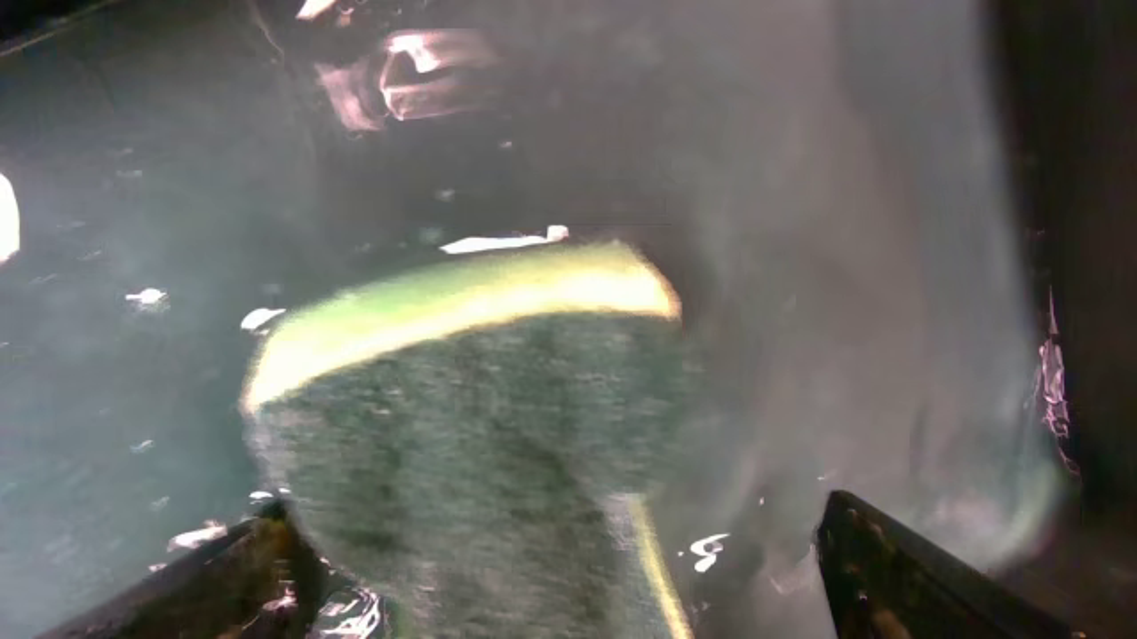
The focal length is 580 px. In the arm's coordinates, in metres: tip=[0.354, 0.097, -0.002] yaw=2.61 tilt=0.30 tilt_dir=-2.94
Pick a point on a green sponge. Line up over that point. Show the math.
Green sponge: at (464, 396)
Where the gripper would land: (554, 499)
Error right in the image ≈ -0.016 m
Error up in the image ≈ 0.025 m
Image right, in the arm's axes = (cos(yaw), sin(yaw)) = (cos(2.61), sin(2.61)) = (-0.862, 0.507)
Image up, in the arm's axes = (-sin(yaw), cos(yaw)) = (-0.507, -0.862)
Move = error right * image right + error up * image up = -0.016 * (-0.862, 0.507) + 0.025 * (-0.507, -0.862) = (0.001, -0.030) m
Goal = tip + move = (0.354, 0.097) + (0.001, -0.030) = (0.355, 0.067) m
Distance to move = sqrt(0.001^2 + (-0.030)^2) = 0.030 m
Already lined up (within 0.02 m)? 0.030 >= 0.02, so no
